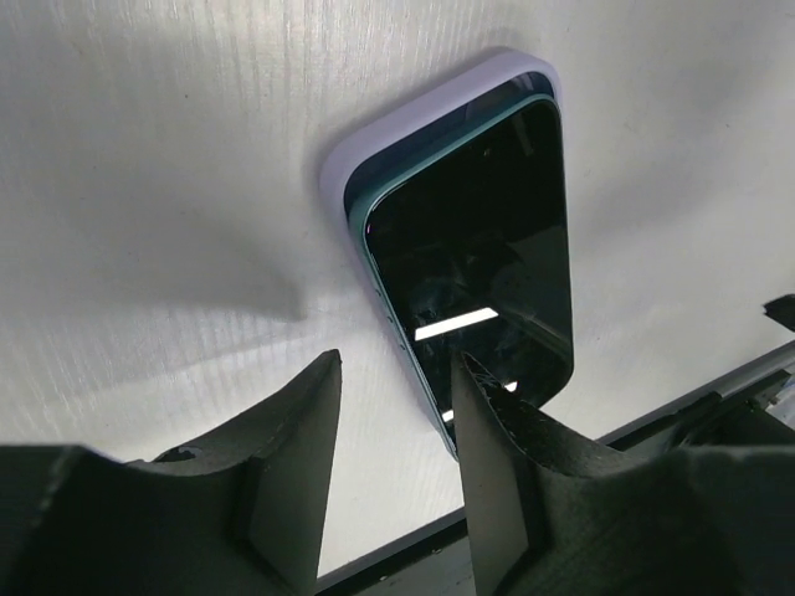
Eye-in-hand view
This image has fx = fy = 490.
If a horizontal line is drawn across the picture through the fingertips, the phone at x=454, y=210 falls above it.
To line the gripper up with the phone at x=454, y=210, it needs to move 1.9 centimeters right.
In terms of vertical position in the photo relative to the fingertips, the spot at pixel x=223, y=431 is further down.
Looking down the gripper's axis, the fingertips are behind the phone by 2.8 centimeters.
